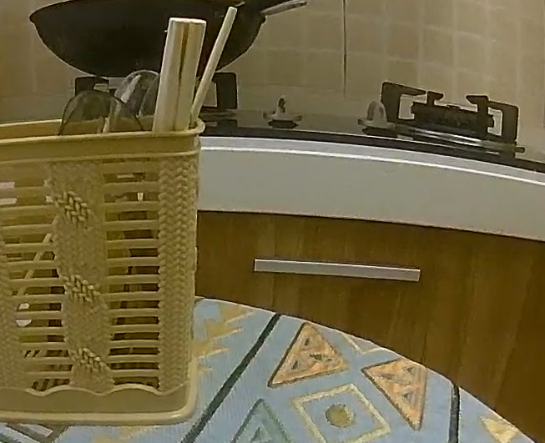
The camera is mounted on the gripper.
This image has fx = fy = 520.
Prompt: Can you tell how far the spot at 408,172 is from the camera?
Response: Around 40.8 cm

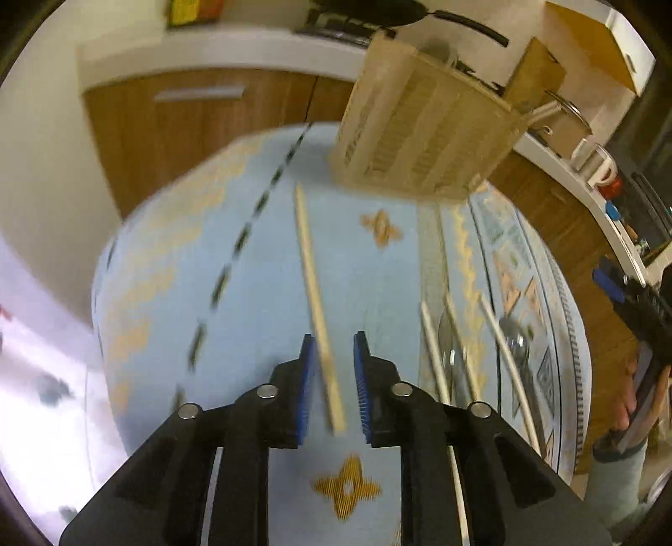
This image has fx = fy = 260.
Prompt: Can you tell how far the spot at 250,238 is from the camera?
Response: Around 18.1 cm

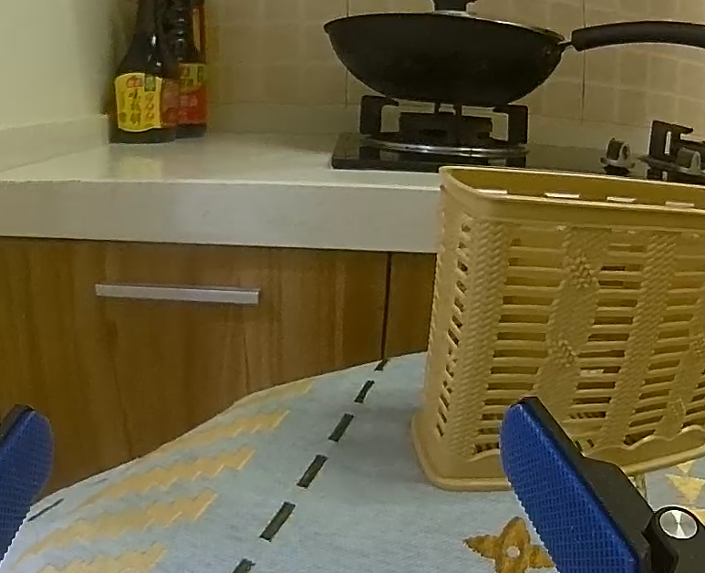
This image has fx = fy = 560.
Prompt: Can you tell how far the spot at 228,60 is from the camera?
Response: Around 94.6 cm

